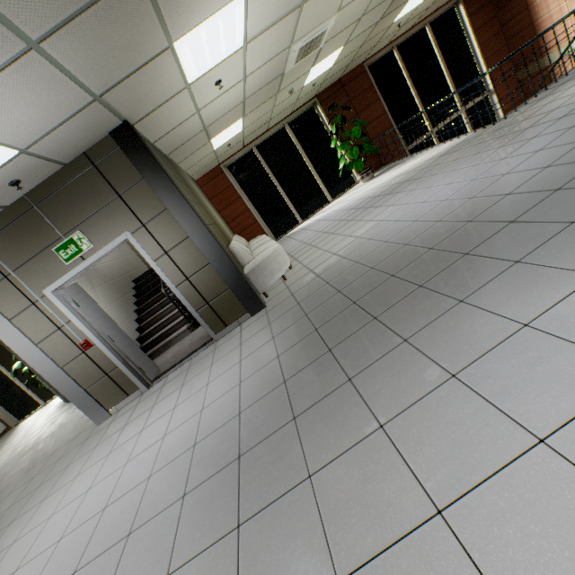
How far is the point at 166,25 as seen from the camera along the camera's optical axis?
9.35 feet

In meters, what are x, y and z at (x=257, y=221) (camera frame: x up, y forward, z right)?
(2.41, 10.50, -1.10)

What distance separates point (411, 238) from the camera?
361 cm

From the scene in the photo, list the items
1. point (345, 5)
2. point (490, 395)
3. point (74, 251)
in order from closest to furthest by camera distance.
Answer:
point (490, 395) < point (74, 251) < point (345, 5)

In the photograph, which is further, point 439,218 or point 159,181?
point 159,181

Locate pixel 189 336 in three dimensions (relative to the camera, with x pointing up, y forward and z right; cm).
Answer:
(-107, 630, -216)

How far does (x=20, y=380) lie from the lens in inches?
420

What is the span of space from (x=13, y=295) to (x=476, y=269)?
5839mm

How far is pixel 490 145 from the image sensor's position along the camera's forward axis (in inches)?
193

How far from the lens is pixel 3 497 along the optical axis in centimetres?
462

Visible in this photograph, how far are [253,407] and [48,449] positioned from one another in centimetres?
546

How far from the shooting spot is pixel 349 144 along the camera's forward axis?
372 inches

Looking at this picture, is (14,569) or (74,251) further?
(74,251)

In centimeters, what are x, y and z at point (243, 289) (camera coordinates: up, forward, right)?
(-4, 466, -71)

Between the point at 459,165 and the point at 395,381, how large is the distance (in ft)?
15.5

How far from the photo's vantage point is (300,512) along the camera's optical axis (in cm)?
150

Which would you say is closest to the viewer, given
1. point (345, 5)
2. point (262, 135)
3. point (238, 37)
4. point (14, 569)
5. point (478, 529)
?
point (478, 529)

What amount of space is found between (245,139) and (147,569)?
9.79 meters

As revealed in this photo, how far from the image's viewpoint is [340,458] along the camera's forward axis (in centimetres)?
162

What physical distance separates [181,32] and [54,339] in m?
4.49

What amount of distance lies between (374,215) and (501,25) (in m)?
10.8

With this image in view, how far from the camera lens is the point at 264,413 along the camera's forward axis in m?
2.38

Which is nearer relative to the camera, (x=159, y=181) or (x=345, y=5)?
(x=159, y=181)
